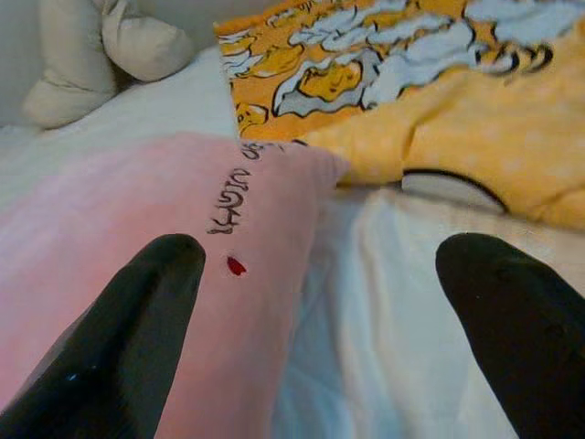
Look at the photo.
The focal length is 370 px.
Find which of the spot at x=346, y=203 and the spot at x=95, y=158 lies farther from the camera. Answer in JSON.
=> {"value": "spot at x=346, y=203"}
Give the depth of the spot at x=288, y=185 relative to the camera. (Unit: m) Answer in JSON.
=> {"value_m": 0.242}
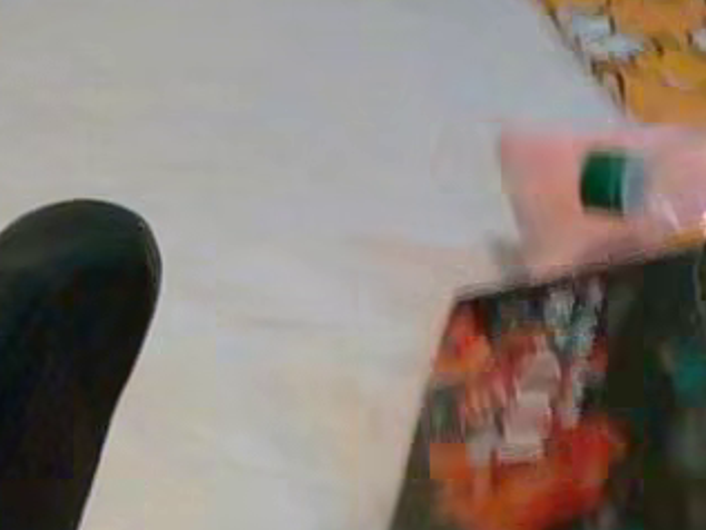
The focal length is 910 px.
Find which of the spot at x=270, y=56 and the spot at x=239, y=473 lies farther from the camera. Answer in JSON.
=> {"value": "spot at x=270, y=56"}
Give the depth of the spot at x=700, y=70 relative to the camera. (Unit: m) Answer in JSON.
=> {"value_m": 0.896}
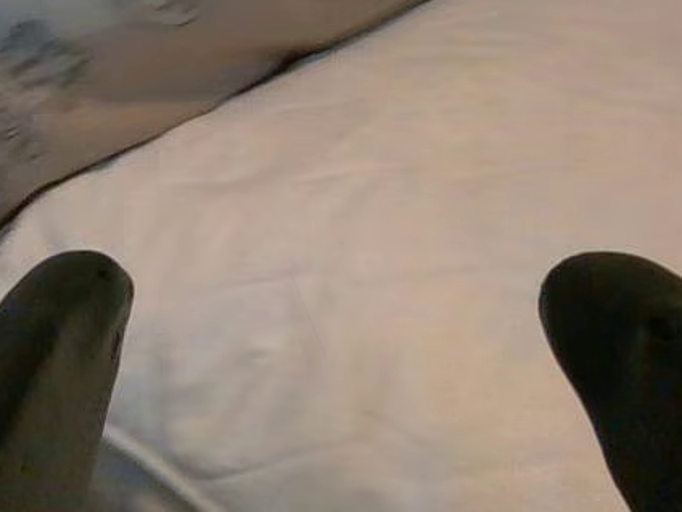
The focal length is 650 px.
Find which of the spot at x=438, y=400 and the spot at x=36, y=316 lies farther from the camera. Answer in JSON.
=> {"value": "spot at x=438, y=400"}
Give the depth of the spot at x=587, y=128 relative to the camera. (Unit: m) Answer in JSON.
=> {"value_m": 0.489}
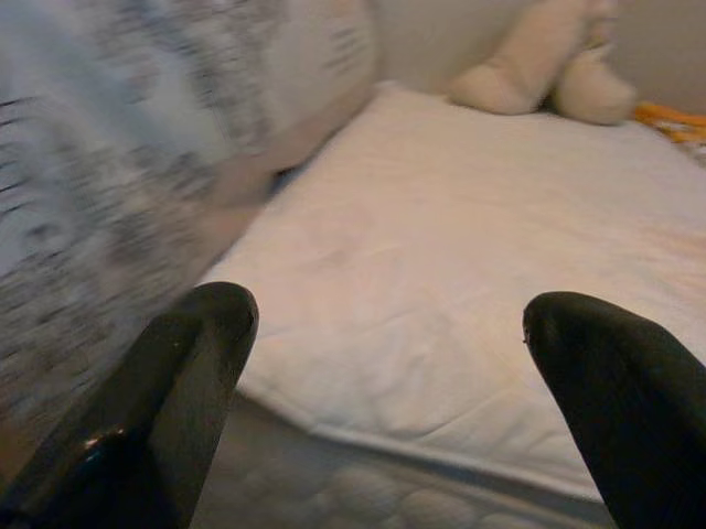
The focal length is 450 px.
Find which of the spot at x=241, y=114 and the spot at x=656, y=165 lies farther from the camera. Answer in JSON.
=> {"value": "spot at x=656, y=165"}
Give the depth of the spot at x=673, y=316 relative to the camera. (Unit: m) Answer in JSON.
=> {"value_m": 0.478}
